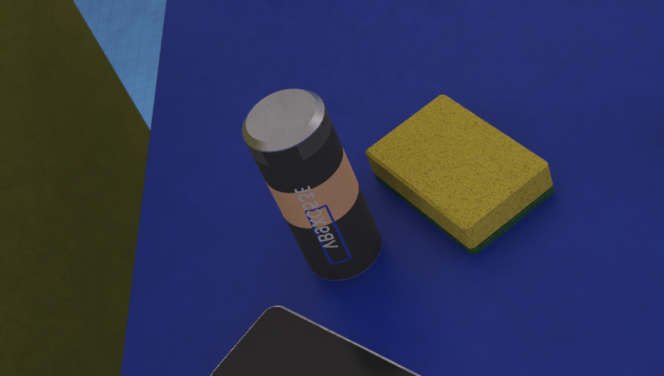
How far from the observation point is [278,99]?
67.2cm

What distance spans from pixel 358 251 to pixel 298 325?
6.2cm

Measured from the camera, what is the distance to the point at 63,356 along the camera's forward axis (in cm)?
117.3

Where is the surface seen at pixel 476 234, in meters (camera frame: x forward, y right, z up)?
(0.704, 0.093, -0.030)

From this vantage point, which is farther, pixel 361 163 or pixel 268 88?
pixel 268 88

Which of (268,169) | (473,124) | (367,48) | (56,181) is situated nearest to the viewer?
(268,169)

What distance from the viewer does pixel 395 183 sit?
75.7 centimetres

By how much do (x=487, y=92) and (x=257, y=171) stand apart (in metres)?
0.18

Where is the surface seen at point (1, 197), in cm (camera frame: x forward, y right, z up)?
(112.7, -33.9, -1.0)

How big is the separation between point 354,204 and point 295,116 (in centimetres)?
7.7

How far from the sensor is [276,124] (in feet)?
2.15

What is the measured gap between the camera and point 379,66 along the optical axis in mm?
878

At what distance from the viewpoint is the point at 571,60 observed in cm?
81.3

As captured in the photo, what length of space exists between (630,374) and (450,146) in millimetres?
205

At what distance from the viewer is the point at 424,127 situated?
77.0 centimetres

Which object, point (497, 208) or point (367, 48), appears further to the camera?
point (367, 48)

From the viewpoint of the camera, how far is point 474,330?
2.217 feet

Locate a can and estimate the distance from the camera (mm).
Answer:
(312,182), 667 mm
